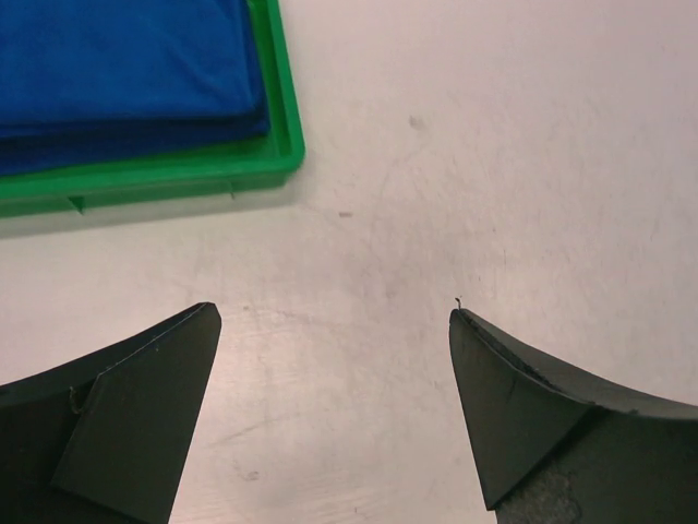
distance the spot at 263,343 and the blue towels at 120,67
A: 9.7 inches
B: 18.8 inches

A

Check if the spot at 613,185 is closer to camera than the spot at 240,340.
A: No
B: Yes

A

Estimate how far from the lens the spot at 309,183 is.
A: 15.7 inches
B: 7.4 inches

A

Which sits further from the lens, the spot at 83,264 or the spot at 576,141?
A: the spot at 83,264
B: the spot at 576,141

B

